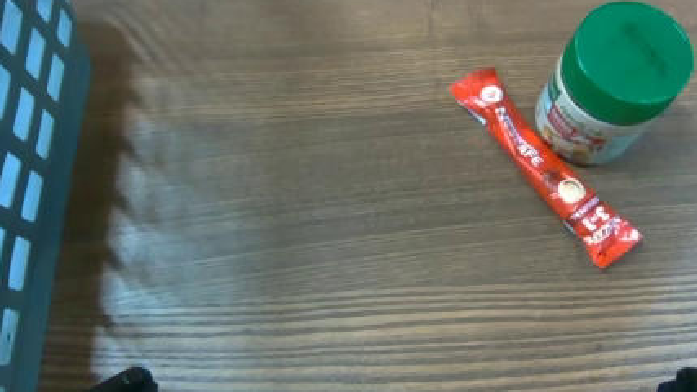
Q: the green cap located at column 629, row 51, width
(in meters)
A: 0.069
